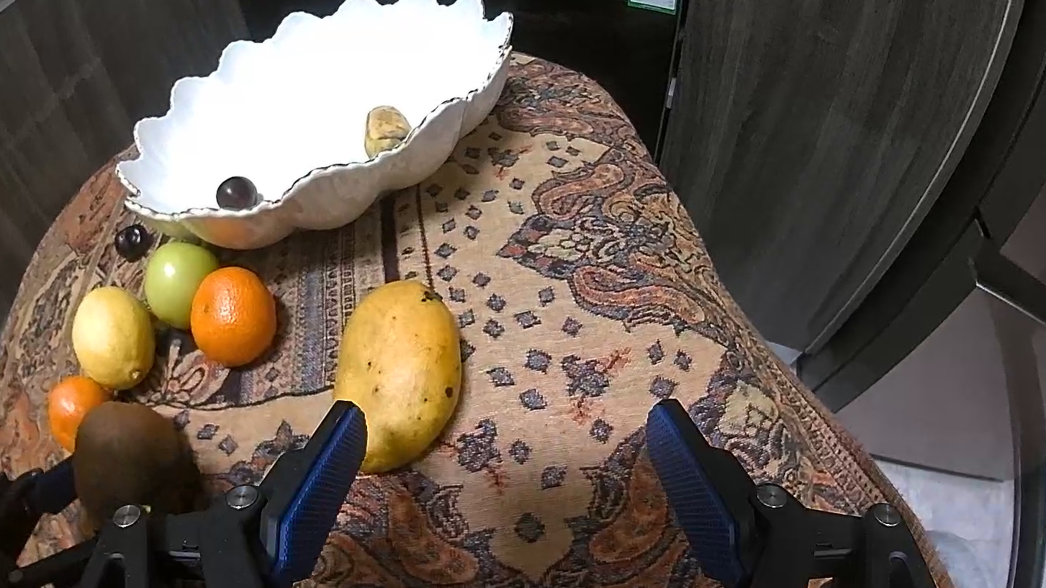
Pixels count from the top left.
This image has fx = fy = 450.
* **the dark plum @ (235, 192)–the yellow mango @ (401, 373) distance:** 17.7 cm
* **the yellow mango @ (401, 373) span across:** 5.1 cm
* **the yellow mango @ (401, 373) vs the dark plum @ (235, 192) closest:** The yellow mango
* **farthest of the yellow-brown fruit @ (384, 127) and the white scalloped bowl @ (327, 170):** The yellow-brown fruit
